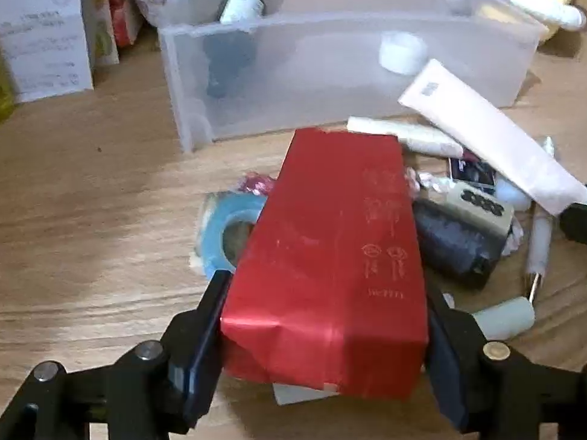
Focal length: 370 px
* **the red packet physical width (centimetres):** 5.3
